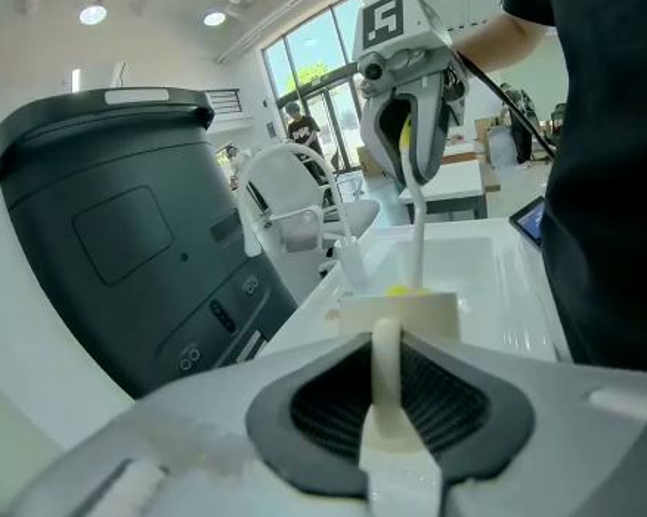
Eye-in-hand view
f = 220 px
- Guess how far the pale cup at x=399, y=313 is from the lens.
A) 2.4 inches B) 4.9 inches C) 1.2 inches
- B)
- Guess how far the surface at x=436, y=127 is from the lens.
A) 5.7 inches B) 9.4 inches
- A)
- Guess how far the surface at x=359, y=282 is from the lens.
A) 21.2 inches B) 5.3 inches C) 10.6 inches
- A)
- Guess how far the surface at x=544, y=79 is from the lens.
A) 37.0 inches B) 164.9 inches C) 78.1 inches D) 347.8 inches
- C)
- Guess how far the surface at x=405, y=406 is from the lens.
A) 3.7 inches B) 0.8 inches C) 1.4 inches D) 2.2 inches
- A)
- Guess how far the surface at x=331, y=64 is from the lens.
A) 96.3 inches B) 272.7 inches C) 162.1 inches
- C)
- The surface at x=333, y=59: more than 70 inches from the lens or not?
A) Yes B) No
- A)
- What's the depth to the surface at x=358, y=272?
A) 13.0 inches B) 5.0 inches C) 20.9 inches D) 8.1 inches
- C)
